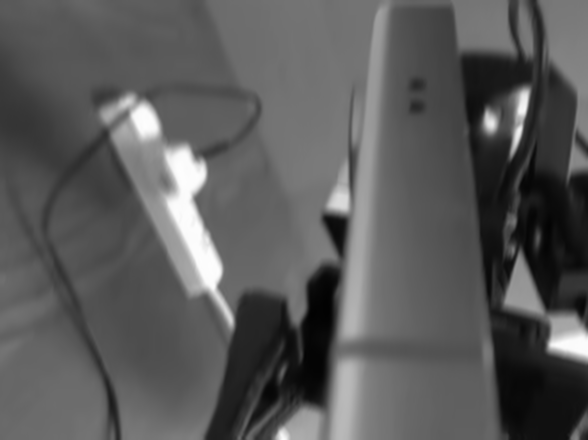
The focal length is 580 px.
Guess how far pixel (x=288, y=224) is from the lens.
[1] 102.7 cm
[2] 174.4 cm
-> [1]
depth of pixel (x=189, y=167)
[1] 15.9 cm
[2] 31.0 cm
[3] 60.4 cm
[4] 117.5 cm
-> [3]
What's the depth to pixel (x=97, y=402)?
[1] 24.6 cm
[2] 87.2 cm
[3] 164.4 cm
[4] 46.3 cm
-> [4]
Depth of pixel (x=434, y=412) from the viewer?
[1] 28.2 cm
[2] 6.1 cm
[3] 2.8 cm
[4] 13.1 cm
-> [2]
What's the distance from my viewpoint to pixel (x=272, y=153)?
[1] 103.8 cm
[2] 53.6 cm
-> [1]
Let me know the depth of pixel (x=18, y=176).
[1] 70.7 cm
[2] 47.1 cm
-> [2]
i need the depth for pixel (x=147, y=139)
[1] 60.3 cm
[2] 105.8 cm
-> [1]
